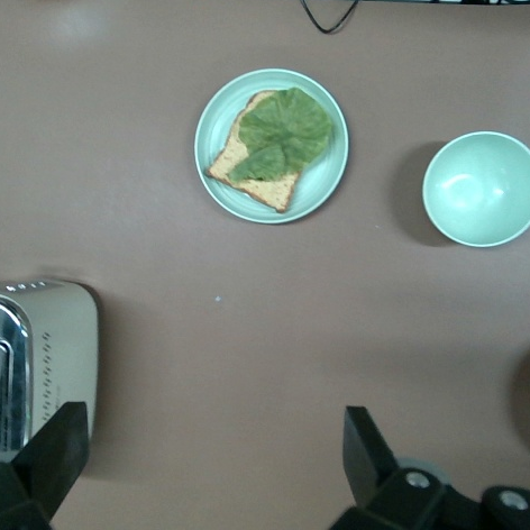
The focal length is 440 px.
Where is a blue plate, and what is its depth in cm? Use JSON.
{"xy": [319, 181], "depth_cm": 57.0}
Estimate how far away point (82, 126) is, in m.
0.615
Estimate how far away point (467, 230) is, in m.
0.542
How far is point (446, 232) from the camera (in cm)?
52.0
